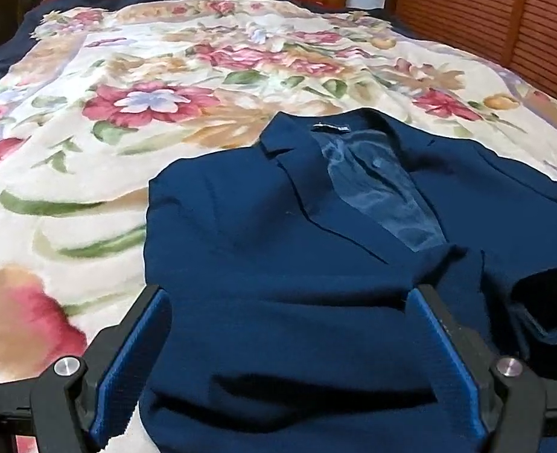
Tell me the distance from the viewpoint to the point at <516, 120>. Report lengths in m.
0.613 m

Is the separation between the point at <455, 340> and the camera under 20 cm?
yes

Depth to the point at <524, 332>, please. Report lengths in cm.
19.0 cm

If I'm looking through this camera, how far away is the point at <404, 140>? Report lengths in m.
0.423 m

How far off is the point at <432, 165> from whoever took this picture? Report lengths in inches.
15.9 in

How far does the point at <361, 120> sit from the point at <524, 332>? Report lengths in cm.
34.9 cm

